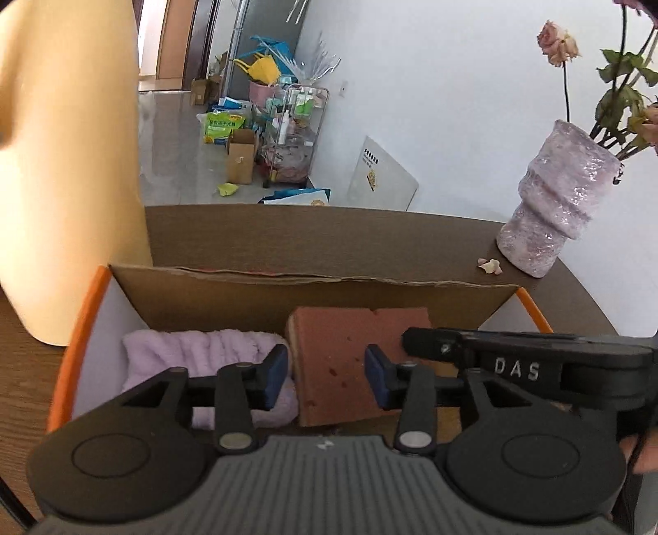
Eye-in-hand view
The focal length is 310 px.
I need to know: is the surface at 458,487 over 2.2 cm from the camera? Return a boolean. True
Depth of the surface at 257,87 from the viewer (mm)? The depth is 2013 mm.
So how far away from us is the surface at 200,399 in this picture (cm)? The surface at 200,399 sits about 9 cm away.
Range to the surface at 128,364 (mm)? Around 149 mm.
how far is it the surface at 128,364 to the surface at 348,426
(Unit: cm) Just about 15 cm.
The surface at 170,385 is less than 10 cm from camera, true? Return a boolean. True
